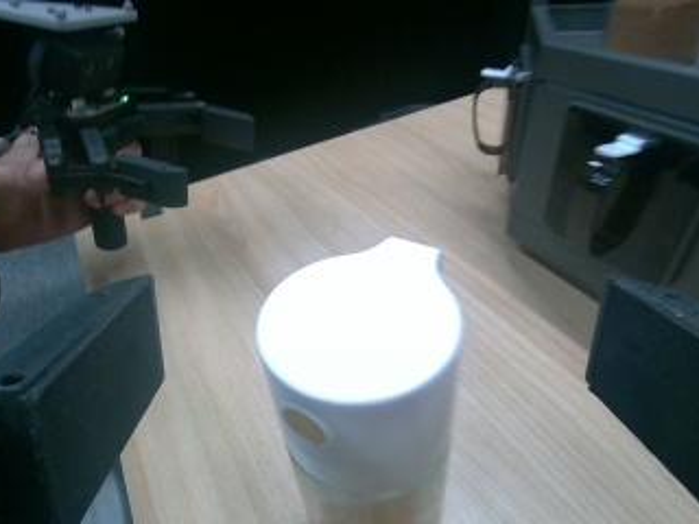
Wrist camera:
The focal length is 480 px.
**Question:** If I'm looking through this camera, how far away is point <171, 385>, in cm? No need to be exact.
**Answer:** 31 centimeters

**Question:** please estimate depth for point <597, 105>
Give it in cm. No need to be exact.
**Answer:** 29 centimeters

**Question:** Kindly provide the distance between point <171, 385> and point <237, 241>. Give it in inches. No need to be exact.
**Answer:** 7 inches

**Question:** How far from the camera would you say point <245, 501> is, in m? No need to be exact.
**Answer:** 0.24 meters

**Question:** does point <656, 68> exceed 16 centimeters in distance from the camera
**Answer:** yep

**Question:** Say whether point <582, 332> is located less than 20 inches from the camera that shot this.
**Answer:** yep

